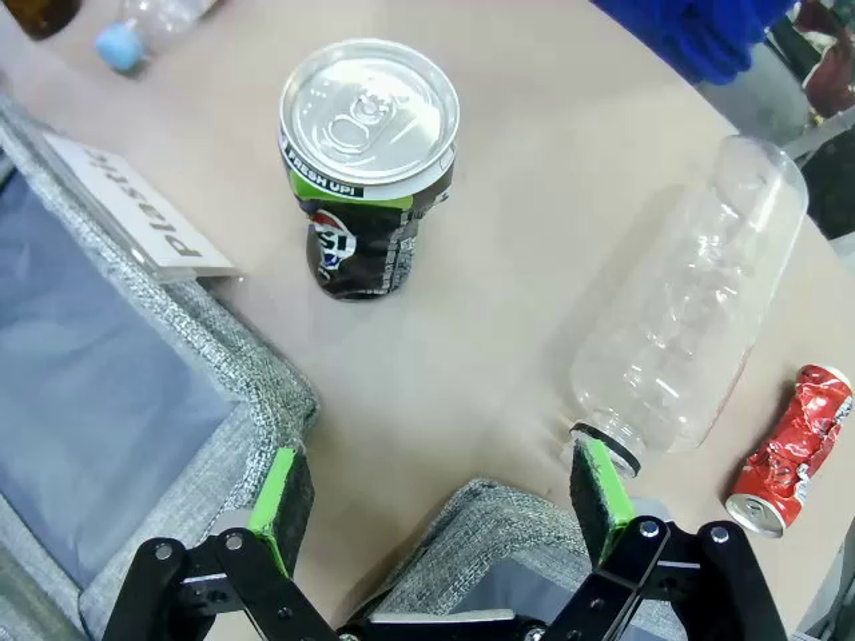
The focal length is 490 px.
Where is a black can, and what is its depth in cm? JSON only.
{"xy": [364, 166], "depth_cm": 13.4}
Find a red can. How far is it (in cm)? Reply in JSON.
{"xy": [791, 452], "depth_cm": 25.7}
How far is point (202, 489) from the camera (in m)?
0.228
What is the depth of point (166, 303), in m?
0.142
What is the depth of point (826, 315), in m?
0.313
